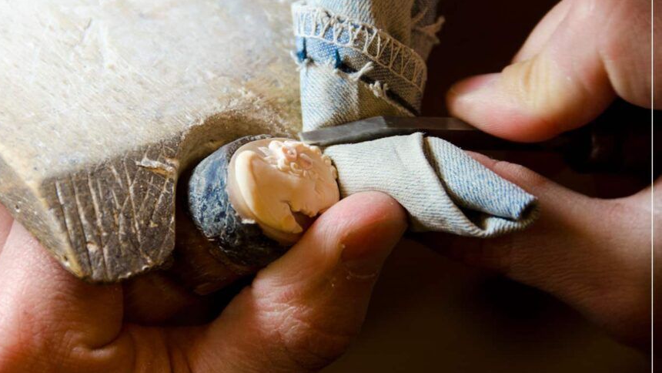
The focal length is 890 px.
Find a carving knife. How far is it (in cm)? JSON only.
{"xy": [573, 146], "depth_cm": 23.7}
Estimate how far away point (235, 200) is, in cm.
21.4
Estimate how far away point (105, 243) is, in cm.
21.5
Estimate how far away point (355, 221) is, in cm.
21.5
